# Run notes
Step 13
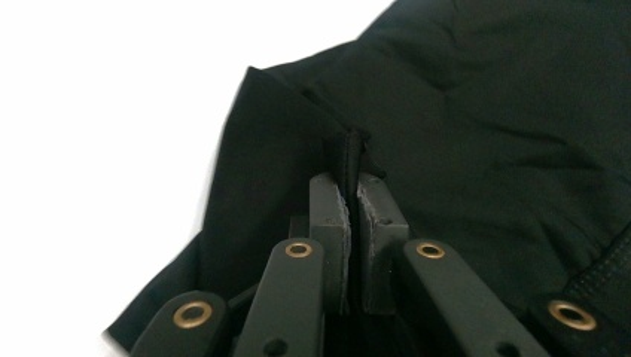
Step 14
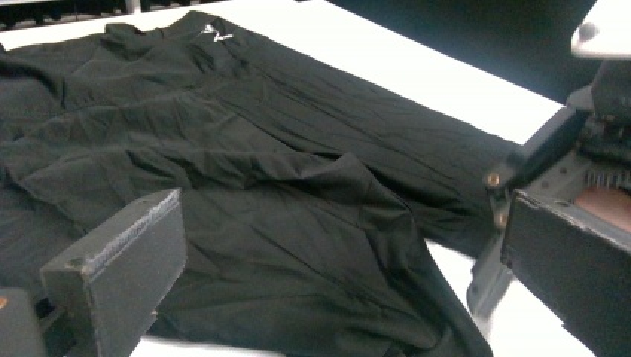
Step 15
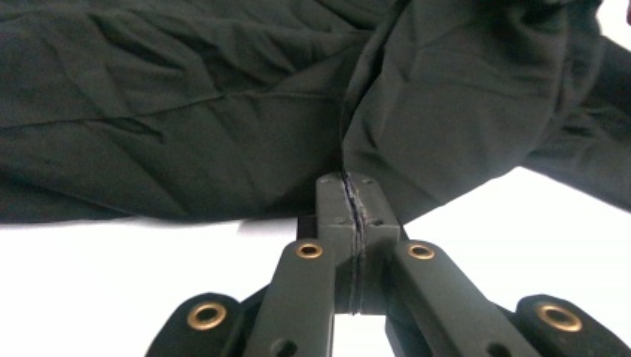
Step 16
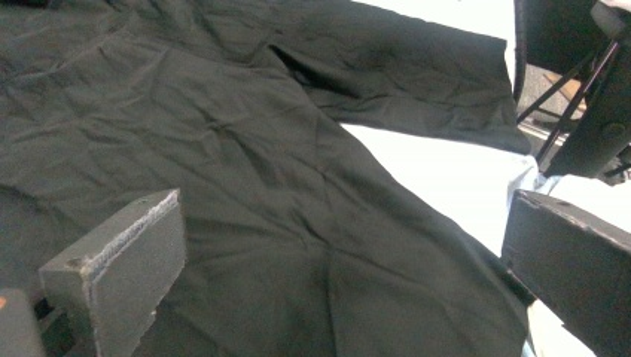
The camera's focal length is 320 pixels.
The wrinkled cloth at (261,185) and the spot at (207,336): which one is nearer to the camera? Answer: The spot at (207,336)
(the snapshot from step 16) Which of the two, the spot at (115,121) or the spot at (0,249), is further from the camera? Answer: The spot at (115,121)
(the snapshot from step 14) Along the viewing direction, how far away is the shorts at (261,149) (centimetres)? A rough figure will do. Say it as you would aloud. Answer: Twenty-six centimetres
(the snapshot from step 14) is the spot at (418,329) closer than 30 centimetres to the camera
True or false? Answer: True
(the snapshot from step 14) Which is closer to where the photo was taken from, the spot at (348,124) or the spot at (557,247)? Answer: The spot at (557,247)
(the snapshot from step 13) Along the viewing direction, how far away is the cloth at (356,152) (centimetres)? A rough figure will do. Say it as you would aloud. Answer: Twelve centimetres
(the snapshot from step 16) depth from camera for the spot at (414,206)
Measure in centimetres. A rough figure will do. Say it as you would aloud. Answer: Twenty-three centimetres
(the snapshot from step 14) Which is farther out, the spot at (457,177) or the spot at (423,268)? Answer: The spot at (457,177)
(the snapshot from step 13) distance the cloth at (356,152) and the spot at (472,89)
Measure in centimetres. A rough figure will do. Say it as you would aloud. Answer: Eleven centimetres
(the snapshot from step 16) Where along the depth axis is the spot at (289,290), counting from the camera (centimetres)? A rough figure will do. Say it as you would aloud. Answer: Nineteen centimetres
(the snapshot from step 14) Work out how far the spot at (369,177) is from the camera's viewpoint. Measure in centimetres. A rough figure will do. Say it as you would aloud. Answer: Twenty-four centimetres
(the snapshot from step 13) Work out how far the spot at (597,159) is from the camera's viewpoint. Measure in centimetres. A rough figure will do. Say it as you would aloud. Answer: Eighteen centimetres
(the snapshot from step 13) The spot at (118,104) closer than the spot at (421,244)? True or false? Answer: False
